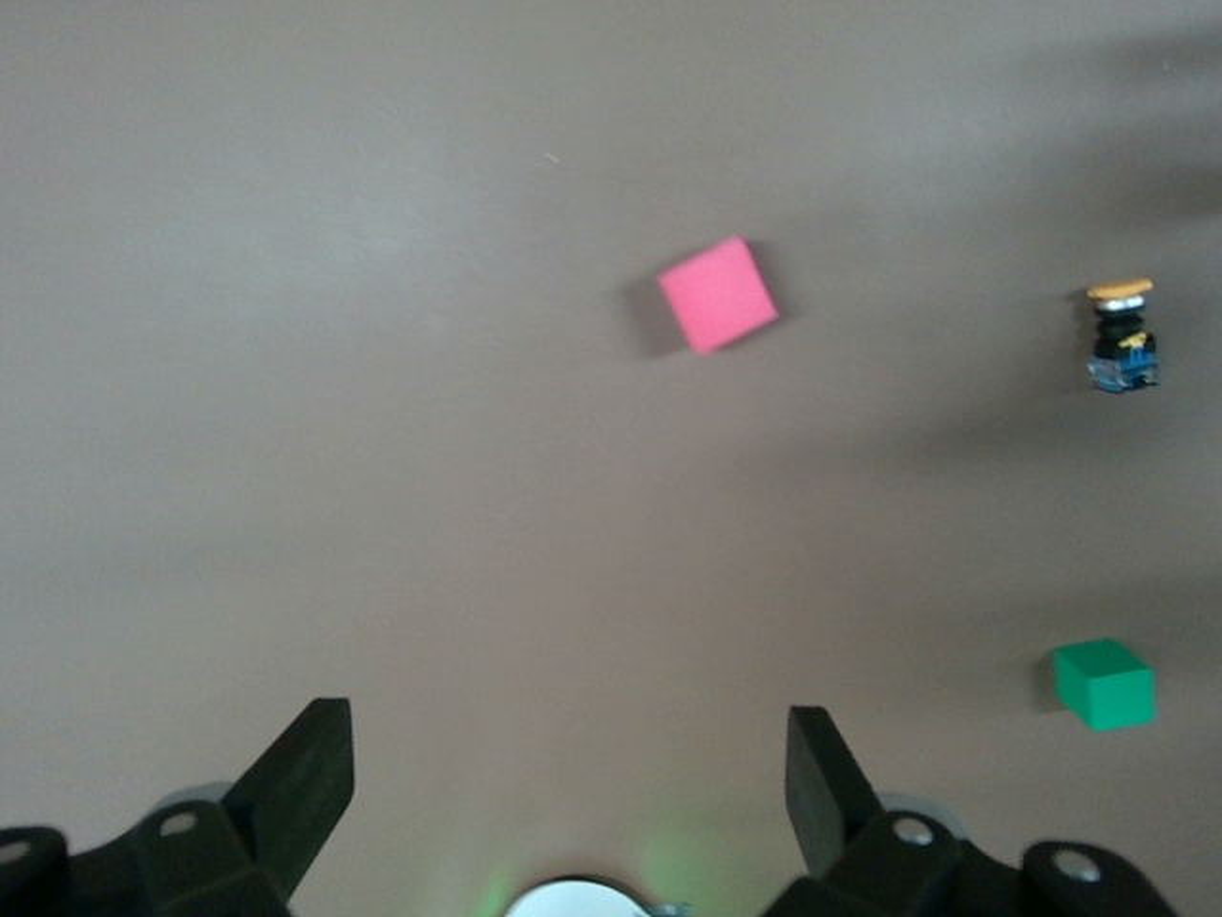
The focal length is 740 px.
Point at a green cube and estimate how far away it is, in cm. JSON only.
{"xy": [1104, 682], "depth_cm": 58.2}
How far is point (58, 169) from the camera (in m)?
0.541
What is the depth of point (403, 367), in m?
0.576
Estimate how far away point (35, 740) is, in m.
0.670
